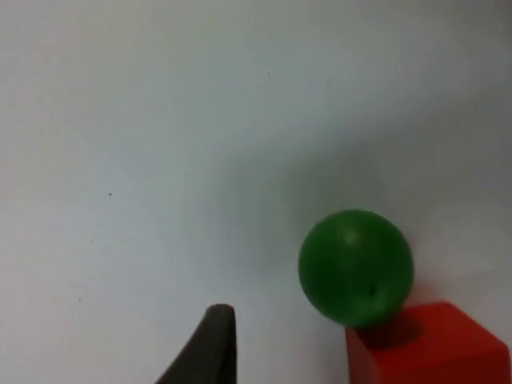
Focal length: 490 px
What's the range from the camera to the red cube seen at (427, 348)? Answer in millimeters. I'd estimate 183 mm.
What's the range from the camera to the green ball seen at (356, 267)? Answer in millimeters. I'd estimate 178 mm.
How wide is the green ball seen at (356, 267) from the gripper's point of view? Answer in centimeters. About 4.4 cm across.
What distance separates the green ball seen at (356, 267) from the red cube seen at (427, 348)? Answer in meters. Looks like 0.041 m.
